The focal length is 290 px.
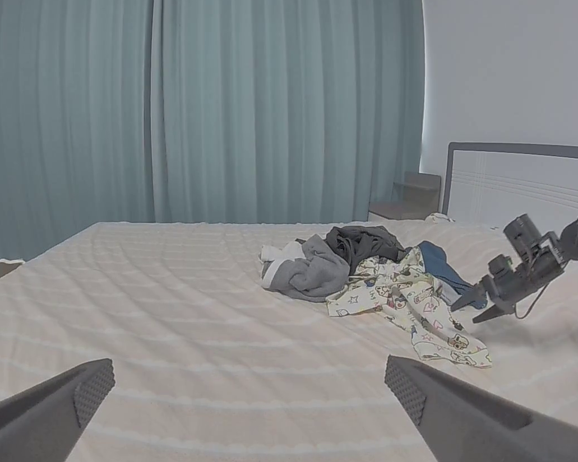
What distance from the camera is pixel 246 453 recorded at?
0.31m

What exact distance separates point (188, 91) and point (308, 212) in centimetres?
103.1

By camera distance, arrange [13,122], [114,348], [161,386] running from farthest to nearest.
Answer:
[13,122] > [114,348] > [161,386]

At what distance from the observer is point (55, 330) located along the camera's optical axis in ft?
1.58

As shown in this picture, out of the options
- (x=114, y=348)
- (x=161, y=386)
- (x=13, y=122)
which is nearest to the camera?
(x=161, y=386)

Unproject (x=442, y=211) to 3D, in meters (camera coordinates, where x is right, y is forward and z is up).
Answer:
(0.910, 1.635, 0.109)

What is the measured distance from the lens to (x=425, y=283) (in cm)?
62.7

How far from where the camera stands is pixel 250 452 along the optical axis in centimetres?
31.5

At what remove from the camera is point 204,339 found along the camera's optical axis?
538 millimetres

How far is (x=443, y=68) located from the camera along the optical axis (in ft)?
5.02

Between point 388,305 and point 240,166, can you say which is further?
point 240,166

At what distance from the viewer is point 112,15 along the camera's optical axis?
1.29 m

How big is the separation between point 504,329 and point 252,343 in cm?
56.5

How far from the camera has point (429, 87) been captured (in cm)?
169.6

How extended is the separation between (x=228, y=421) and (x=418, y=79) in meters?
2.09

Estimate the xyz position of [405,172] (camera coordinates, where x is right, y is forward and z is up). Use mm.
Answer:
(806, 1921, 396)

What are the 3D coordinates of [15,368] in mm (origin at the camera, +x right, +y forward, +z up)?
(-477, 349, -259)

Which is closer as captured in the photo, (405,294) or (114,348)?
(114,348)

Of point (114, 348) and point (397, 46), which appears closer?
point (114, 348)

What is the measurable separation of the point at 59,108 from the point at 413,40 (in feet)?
7.79

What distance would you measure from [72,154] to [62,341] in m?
1.57

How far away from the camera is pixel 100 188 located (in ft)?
5.16

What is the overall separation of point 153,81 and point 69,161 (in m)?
0.77
